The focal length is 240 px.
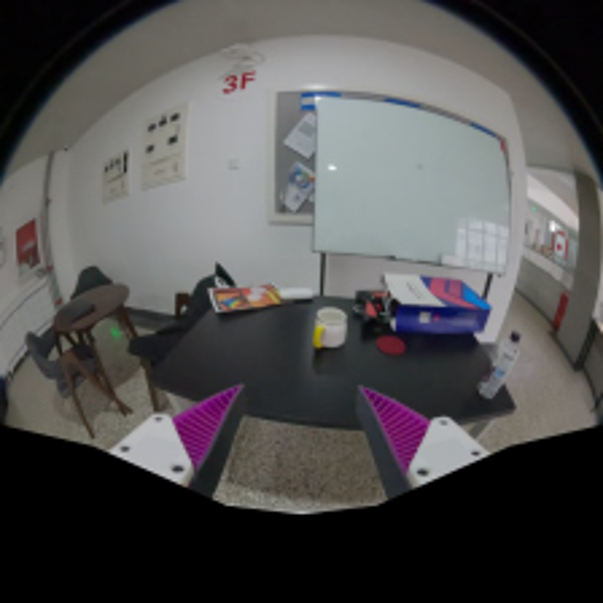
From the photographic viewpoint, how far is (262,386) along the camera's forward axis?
523 millimetres

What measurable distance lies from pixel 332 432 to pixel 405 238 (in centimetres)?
115.5

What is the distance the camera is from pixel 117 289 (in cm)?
126.7

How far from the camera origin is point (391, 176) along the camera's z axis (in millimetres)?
1006

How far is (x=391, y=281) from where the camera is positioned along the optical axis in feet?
2.94

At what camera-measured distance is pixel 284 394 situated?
1.655ft

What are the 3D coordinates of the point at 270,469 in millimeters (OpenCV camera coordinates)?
(-164, 885, 988)

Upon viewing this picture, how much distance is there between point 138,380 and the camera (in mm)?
1485

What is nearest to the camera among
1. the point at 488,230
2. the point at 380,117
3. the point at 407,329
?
the point at 407,329

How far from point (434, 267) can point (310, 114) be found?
1.39 meters

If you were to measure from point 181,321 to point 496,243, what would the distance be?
71.27 inches

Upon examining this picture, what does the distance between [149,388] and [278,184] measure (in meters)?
1.57

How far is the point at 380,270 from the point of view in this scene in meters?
1.60

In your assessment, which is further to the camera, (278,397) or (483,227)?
(483,227)

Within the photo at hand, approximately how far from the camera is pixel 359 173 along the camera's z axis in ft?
3.39

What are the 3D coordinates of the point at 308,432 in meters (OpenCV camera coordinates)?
(0.037, 0.768, 1.227)

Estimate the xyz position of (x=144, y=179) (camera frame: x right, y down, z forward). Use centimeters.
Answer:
(-143.2, -110.4, 154.3)

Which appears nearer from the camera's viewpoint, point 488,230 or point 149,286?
point 488,230

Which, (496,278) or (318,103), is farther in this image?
(496,278)

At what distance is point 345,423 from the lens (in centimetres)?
43.1

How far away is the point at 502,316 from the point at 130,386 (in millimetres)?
3302

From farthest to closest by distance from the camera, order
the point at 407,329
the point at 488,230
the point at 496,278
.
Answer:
the point at 496,278 > the point at 488,230 > the point at 407,329

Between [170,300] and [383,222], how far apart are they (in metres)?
1.99
